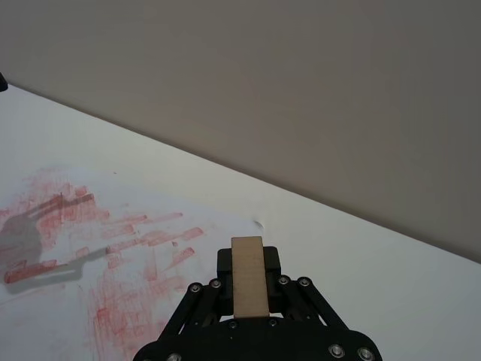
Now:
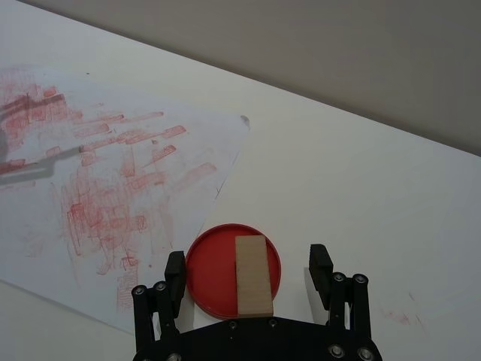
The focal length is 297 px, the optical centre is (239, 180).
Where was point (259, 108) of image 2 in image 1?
[269, 211]
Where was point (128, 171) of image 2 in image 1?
[151, 275]
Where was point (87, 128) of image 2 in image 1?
[114, 228]
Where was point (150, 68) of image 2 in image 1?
[171, 169]
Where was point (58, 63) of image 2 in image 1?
[89, 162]
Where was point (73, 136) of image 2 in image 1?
[100, 237]
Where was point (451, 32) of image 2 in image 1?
[432, 163]
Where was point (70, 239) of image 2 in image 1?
[95, 348]
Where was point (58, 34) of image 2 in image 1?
[91, 135]
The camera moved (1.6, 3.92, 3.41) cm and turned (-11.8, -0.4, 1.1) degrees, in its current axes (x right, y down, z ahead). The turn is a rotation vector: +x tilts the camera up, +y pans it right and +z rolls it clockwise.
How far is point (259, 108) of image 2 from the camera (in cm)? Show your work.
Same point in image 1: (269, 211)
Lens distortion: small
Without the rotation = (269, 211) rotated by (11.8, 0.4, -1.1) degrees = (271, 149)
Disparity in y = 149 - 108 = 41 px
Pixels from centre = 149 - 180 = -31 px
Depth = (focal length * move down - pixels from centre * move ahead) / disparity = (297 * 3.92 - (-31) * 3.41) / 41 = (1164.24 - (-105.71)) / 41 = 1269.95 / 41 = 31.0 cm
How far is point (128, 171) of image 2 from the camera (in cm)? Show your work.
Same point in image 1: (151, 275)
Lens distortion: small
Without the rotation = (151, 275) rotated by (11.8, 0.4, -1.1) degrees = (158, 212)
Disparity in y = 212 - 171 = 41 px
Pixels from centre = 212 - 180 = 32 px
Depth = (focal length * move down - pixels from centre * move ahead) / disparity = (297 * 3.92 - 32 * 3.41) / 41 = (1164.24 - 109.12) / 41 = 1055.12 / 41 = 25.7 cm
